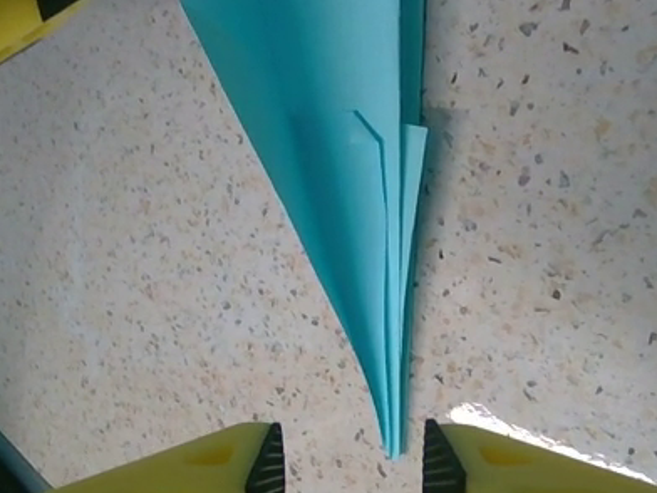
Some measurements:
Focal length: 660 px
Vertically, in the gripper's view, how far is the plane @ (309, 19) from the jaws' center line?

1.5 inches up.

By how much should the gripper move forward to bring its tips level with the plane @ (309, 19)?

4.7 inches.

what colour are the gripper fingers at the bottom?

They're yellow with black ridged tips.

How far left or right of the fingertips is the plane @ (309, 19)?

0.5 inches left.

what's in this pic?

A turquoise folded paper plane lies on a pale speckled surface, with its nose pointing down between two yellow gripper fingers with black tips.

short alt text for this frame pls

Folded paper plane on speckled surface

